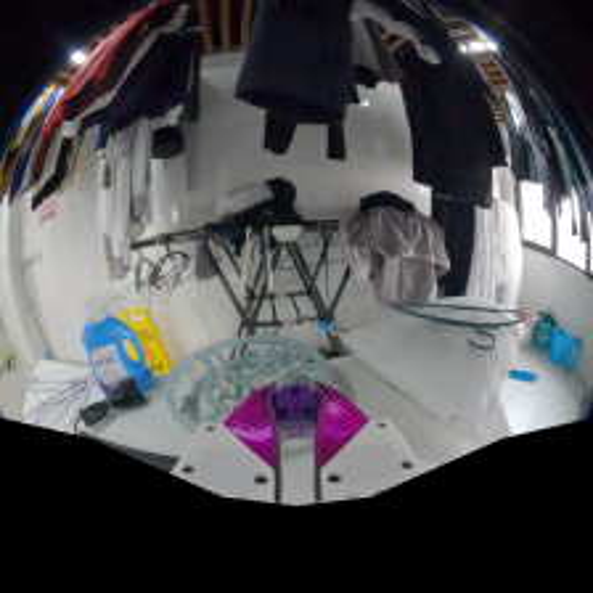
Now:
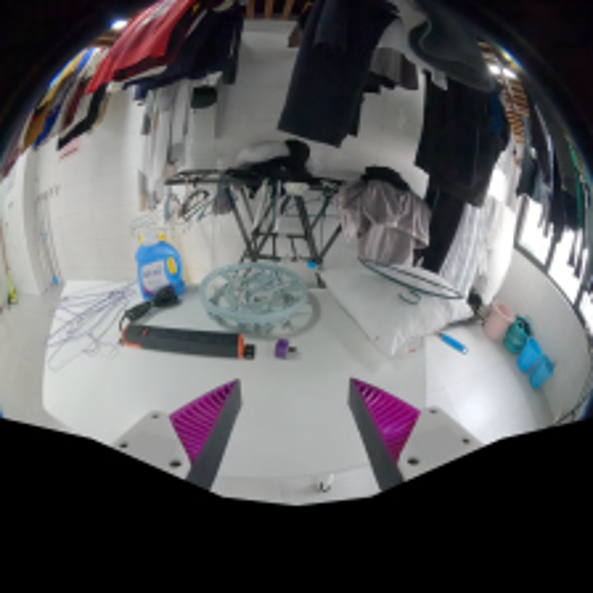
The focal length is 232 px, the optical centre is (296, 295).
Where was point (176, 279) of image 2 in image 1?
[138, 368]
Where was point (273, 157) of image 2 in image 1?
[256, 203]
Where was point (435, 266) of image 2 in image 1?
[460, 290]
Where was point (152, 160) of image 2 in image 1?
[114, 217]
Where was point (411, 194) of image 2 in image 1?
[418, 215]
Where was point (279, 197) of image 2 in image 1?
[269, 249]
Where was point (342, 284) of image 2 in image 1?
[381, 347]
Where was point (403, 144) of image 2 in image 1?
[393, 165]
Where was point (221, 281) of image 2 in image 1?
[199, 369]
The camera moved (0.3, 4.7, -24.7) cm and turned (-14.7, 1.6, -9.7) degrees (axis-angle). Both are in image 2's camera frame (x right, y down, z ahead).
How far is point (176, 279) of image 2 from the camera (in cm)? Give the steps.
Match in image 1: (138, 368)
Lens distortion: too large to triangulate
Depth: about 66.9 cm
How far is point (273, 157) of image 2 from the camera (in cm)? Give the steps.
Match in image 1: (256, 203)
Lens distortion: too large to triangulate
Depth: about 120.0 cm
